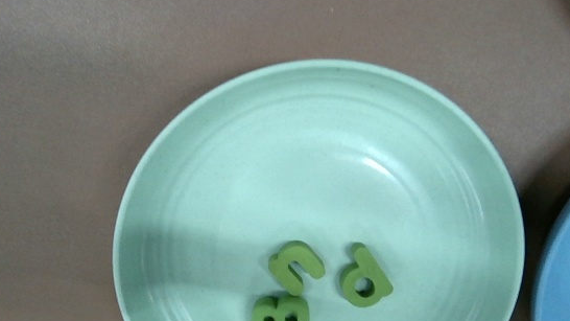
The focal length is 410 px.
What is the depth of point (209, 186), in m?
0.200
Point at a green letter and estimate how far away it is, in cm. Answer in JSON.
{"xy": [376, 288], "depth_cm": 20.9}
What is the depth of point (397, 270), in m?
0.214
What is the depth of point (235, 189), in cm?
20.2
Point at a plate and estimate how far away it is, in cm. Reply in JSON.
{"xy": [332, 155], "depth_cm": 19.9}
